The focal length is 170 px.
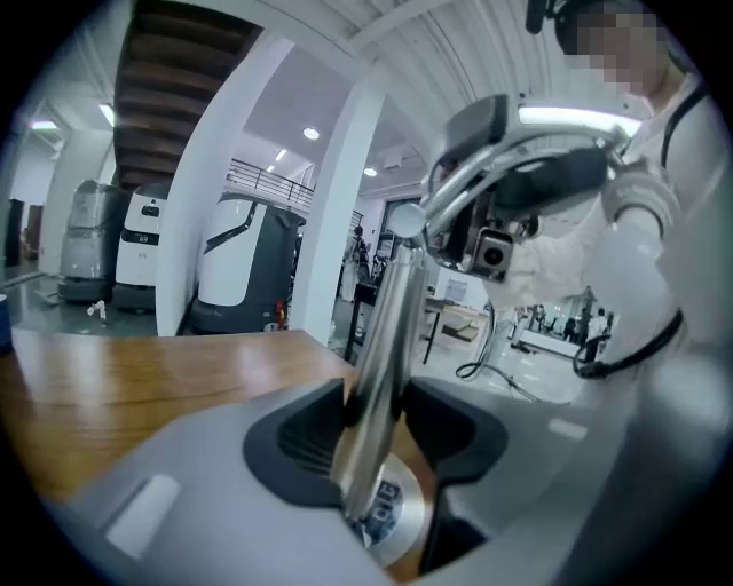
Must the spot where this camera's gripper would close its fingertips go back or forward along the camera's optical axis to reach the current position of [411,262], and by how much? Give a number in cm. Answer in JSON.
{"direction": "back", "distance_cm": 2.9}

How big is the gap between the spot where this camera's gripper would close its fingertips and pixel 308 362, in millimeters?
328

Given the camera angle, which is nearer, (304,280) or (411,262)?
(411,262)

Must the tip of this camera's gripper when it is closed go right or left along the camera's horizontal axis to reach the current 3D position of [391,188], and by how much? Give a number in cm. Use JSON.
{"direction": "right", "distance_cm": 86.8}

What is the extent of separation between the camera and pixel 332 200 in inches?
38.47

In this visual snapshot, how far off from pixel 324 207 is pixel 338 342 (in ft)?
3.623

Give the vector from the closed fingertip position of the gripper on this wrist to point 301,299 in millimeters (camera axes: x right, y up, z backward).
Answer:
(-437, 11, -942)

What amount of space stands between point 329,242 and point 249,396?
94.1cm

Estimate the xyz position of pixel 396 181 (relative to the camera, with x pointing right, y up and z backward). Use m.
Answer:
(1.069, 4.353, -6.014)

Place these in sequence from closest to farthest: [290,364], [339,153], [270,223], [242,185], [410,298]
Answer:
1. [410,298]
2. [290,364]
3. [339,153]
4. [270,223]
5. [242,185]

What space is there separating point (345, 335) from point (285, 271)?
829mm

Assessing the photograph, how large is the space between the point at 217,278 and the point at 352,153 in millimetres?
1260

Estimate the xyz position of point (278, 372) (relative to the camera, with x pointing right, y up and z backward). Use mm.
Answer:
(-187, -166, -315)

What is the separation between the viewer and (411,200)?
632.6cm

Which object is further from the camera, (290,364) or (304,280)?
(304,280)

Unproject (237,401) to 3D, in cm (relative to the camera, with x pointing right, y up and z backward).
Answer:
(-21.0, -17.4, -20.8)

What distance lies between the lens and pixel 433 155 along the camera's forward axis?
5.668 ft

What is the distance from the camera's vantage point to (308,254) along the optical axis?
103.7 centimetres

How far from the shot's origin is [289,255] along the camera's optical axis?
1.275 metres

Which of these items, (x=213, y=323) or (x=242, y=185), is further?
(x=242, y=185)

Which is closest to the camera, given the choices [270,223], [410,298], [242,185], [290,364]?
[410,298]

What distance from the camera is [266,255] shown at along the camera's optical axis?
3.789 feet

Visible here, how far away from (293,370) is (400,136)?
5769mm

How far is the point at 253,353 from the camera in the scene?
13.94 inches

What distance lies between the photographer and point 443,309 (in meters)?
1.953

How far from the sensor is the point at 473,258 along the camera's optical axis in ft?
0.490

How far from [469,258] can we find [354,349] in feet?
5.238
